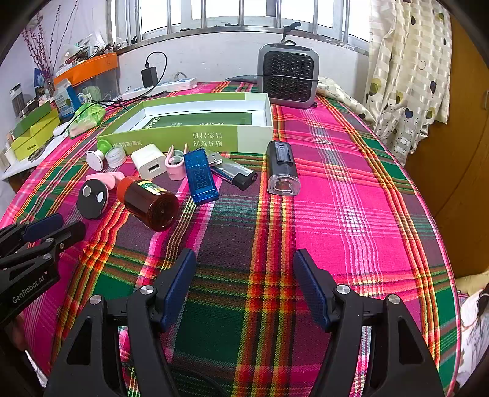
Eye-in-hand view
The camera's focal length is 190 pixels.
Question: To turn away from the white charger, should the wrist camera pan right or left?
Answer: Right

Question: Would the grey fan heater take up more of the picture if it were relocated to the blue USB meter's position?
Answer: Yes

Question: A lid slides in horizontally and hides the blue USB meter only after hiding the grey fan heater. From which side of the image does it enter: left or right?
Answer: Right

Question: To move the view from the grey fan heater over to the white charger, should the camera pan right or left?
Answer: Left

Question: If the blue USB meter is ranked as less distant from the camera than the grey fan heater, is that ranking wrong or correct?
Answer: Correct

